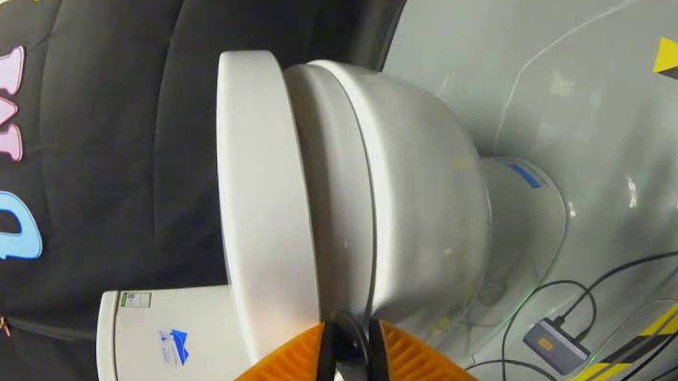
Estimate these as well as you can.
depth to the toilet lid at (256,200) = 12.9 cm.
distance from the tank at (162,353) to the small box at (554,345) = 60.8 cm.
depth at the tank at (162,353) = 37.9 cm.
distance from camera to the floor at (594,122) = 32.5 cm.
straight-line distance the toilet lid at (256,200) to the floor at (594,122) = 45.4 cm.
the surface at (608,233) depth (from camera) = 31.4 cm.
